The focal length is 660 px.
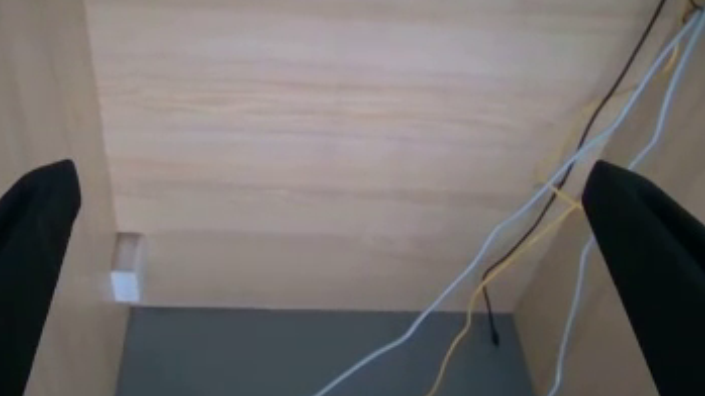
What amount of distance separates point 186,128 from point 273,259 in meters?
0.306

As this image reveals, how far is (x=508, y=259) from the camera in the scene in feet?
3.793

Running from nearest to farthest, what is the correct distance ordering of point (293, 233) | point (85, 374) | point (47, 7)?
point (47, 7), point (85, 374), point (293, 233)

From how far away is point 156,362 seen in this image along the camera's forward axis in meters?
1.103

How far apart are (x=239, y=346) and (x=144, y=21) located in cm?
59.3

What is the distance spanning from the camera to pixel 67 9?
0.689m

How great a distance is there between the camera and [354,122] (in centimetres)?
93.5

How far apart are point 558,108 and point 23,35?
2.262ft

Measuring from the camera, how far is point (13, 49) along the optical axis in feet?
1.728

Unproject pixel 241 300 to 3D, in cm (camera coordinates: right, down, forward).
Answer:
(-19.6, 18.3, 118.7)

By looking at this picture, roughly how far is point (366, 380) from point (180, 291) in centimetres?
35.1

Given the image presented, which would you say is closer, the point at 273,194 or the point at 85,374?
the point at 85,374

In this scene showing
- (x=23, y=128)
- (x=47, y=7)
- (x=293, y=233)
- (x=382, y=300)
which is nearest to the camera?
(x=23, y=128)

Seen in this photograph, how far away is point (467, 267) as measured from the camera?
1.179m

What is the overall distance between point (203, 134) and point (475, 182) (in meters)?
0.414

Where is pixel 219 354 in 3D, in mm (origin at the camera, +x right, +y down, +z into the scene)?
(-226, 268, 1134)

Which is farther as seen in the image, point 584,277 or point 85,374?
point 584,277

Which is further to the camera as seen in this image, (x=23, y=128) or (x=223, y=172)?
(x=223, y=172)

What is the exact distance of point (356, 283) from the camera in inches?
46.81

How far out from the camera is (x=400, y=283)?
3.946 ft

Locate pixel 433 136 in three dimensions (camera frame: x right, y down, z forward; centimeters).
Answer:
(11.3, -8.4, 96.8)

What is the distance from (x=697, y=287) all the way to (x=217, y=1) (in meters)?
0.749

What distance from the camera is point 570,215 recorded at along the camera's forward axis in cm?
109.6
